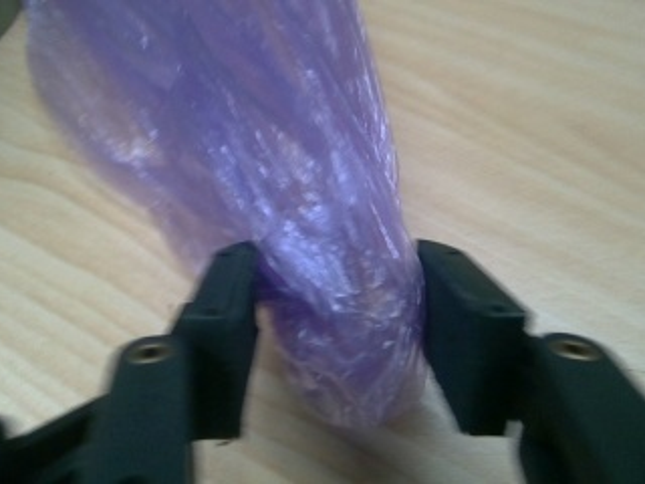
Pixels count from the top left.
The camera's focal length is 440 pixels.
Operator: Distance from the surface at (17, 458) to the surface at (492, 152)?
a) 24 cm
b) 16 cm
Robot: b
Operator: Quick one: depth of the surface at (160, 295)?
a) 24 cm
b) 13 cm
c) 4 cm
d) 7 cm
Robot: b
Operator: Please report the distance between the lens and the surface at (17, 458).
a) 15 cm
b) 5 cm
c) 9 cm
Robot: b
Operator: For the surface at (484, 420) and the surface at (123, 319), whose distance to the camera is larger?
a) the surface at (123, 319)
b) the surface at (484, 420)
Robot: a
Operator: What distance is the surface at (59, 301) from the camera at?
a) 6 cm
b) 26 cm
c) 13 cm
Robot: c
